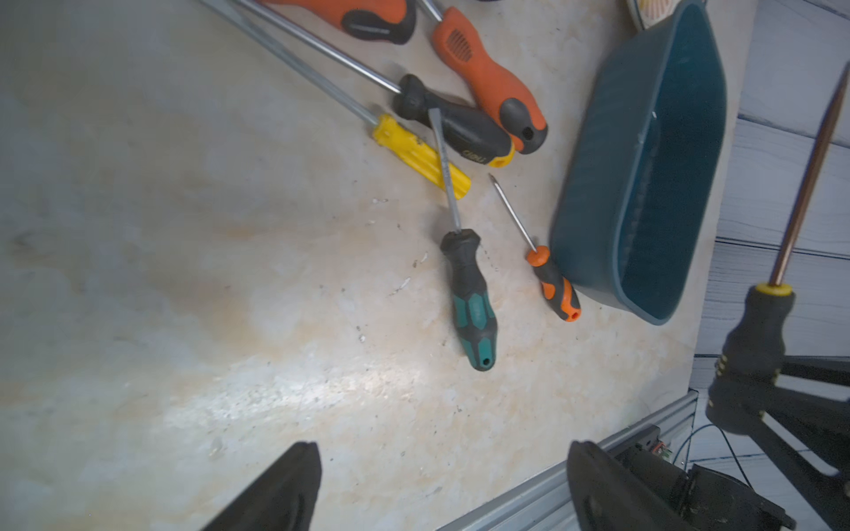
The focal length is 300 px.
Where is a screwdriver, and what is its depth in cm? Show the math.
Position in the image: (476, 325)
Edge pixels: (432, 108), (485, 370)
Apparent size = √((485 − 432)² + (370 − 108)²) = 267 px
Real size ≈ 16.5 cm
Distance = focal length × real size / apparent size = 300 × 16.5 / 267 = 18.5 cm
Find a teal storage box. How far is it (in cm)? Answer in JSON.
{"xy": [674, 93], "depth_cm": 32.7}
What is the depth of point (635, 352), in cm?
41.5
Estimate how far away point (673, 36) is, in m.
0.222
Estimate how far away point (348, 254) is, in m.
0.172
